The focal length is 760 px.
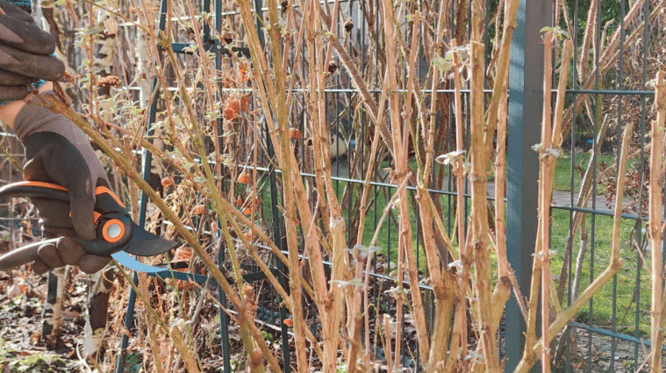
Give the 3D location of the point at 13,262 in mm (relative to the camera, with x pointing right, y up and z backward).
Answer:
(-764, -182, -1781)

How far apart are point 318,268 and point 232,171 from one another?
1.87 metres

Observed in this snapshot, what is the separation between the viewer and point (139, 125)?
9.01 ft

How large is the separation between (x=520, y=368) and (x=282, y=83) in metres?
0.71

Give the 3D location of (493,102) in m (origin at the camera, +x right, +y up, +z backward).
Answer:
(0.24, 0.13, -1.18)

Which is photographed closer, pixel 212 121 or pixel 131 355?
pixel 212 121

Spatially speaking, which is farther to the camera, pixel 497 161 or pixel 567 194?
pixel 567 194

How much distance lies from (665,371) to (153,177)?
272 cm

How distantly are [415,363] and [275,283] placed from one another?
65.8 inches

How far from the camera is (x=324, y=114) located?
2180 millimetres

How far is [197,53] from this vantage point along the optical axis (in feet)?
11.2

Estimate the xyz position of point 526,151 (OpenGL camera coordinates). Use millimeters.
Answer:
(733, 133, -2939)

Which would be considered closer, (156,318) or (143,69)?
(156,318)

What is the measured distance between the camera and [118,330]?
12.9 feet

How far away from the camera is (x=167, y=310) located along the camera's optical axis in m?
3.93

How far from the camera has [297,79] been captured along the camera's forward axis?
15.0 feet

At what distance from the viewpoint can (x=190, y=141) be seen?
3476 millimetres

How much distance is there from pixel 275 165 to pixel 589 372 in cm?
152

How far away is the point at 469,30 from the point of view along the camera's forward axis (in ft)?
12.8

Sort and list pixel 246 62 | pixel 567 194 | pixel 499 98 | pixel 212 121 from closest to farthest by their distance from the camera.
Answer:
1. pixel 499 98
2. pixel 246 62
3. pixel 212 121
4. pixel 567 194

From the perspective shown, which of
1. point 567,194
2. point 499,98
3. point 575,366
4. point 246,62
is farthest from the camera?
point 567,194

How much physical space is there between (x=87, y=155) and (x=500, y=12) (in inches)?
90.1

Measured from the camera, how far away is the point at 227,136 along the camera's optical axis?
11.1ft
